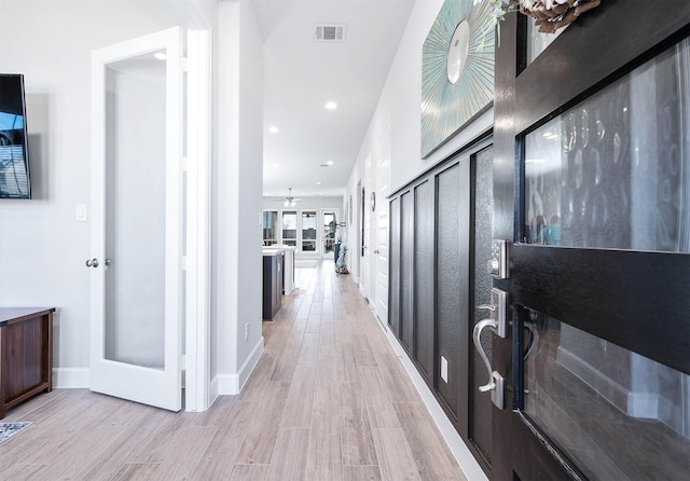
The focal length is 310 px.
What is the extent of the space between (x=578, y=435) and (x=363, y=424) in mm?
1399

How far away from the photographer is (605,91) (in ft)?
1.63

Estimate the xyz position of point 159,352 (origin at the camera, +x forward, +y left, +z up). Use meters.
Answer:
(2.04, 1.22, -0.73)

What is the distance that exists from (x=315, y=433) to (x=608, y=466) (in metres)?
1.47

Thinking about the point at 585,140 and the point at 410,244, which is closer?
the point at 585,140

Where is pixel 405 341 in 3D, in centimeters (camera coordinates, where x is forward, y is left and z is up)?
(257, -50, -83)

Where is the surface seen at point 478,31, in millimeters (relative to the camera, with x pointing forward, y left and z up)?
(1302, -557, 872)

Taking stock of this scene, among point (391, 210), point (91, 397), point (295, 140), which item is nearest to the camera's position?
point (91, 397)

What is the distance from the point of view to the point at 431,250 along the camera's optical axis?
1953 millimetres

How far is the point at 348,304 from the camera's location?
4945 mm

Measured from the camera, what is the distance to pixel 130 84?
6.93 feet

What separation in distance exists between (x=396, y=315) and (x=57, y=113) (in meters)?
3.07

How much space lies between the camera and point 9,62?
218cm

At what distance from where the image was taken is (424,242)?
83.7 inches

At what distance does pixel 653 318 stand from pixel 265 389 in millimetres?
2231

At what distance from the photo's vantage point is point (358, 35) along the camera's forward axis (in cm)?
279

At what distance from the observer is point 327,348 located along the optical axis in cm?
298

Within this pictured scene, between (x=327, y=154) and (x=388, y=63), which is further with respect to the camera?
(x=327, y=154)

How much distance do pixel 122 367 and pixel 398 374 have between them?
192cm

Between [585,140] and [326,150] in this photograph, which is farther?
[326,150]

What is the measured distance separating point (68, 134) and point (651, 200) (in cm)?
305

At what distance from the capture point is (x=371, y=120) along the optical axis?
482 cm

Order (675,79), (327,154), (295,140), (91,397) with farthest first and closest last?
(327,154), (295,140), (91,397), (675,79)
